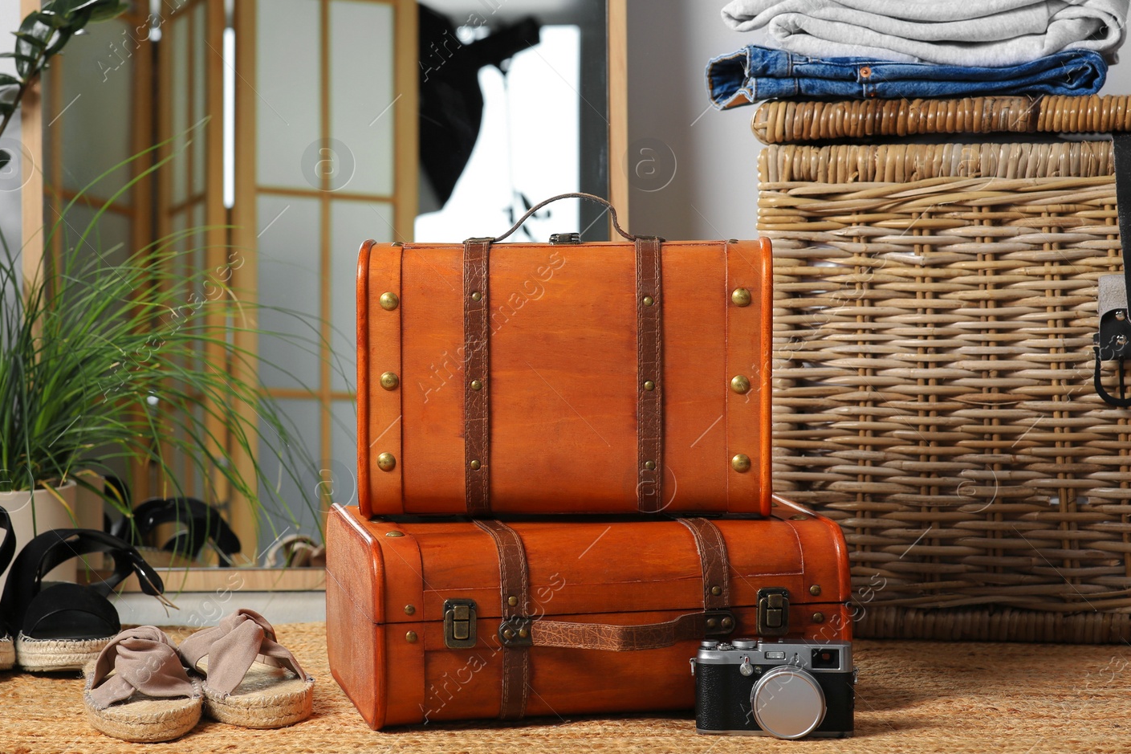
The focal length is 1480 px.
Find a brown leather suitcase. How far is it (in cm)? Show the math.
Position in the image: (566, 609)
Endpoints: (331, 632), (848, 582)
Size in the image = sqrt((848 - 331)**2 + (632 - 582)**2) = 519 px
Real size ~ 41.5 cm
Depth = focal length * real size / size in the image = 1480 * 41.5 / 519 = 118.3 cm
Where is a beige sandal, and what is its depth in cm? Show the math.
Position in the image: (249, 674)
Endpoints: (200, 631), (303, 719)
Size in the image = sqrt((303 - 200)**2 + (719 - 631)**2) = 135 px
Real size ~ 11.2 cm
Depth = focal length * real size / size in the image = 1480 * 11.2 / 135 = 122.8 cm
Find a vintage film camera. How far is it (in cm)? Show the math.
Position in the image: (775, 687)
Endpoints: (694, 685), (854, 690)
Size in the image = sqrt((854 - 694)**2 + (690 - 685)**2) = 160 px
Real size ~ 12.4 cm
Depth = focal length * real size / size in the image = 1480 * 12.4 / 160 = 114.7 cm
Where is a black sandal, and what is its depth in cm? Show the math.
Position in the image: (69, 604)
Endpoints: (17, 663), (120, 540)
Size in the image = sqrt((120 - 17)**2 + (663 - 540)**2) = 160 px
Real size ~ 14.7 cm
Depth = focal length * real size / size in the image = 1480 * 14.7 / 160 = 136.0 cm
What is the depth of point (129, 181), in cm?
163.0
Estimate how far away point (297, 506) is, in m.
1.624
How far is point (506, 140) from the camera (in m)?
1.642
